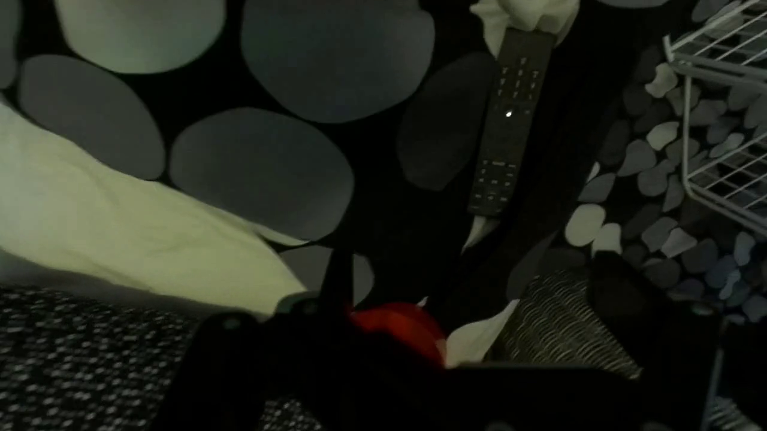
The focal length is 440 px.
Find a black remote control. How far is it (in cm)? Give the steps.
Position in the image: (528, 45)
Endpoints: (480, 215), (531, 31)
Size in pixels = √((531 - 480)² + (215 - 31)²) = 191 px
Physical size ≈ 15.7 cm
Depth = focal length · physical size / size in pixels = 440 · 15.7 / 191 = 36.2 cm
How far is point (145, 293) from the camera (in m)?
0.45
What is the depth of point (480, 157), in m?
0.38
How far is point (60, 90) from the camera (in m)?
0.28
